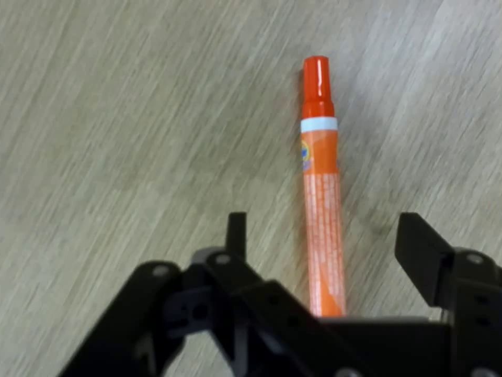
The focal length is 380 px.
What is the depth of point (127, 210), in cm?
18.4
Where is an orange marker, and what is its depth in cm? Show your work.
Pixel: (321, 184)
Edges: (304, 187), (339, 185)
Size in the image = sqrt((339 - 304)^2 + (187 - 185)^2) = 35 px
Real size ≈ 1.5 cm
Distance from the camera = focal length * real size / size in the image = 380 * 1.5 / 35 = 16.3 cm
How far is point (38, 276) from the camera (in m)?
0.186
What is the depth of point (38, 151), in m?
0.187
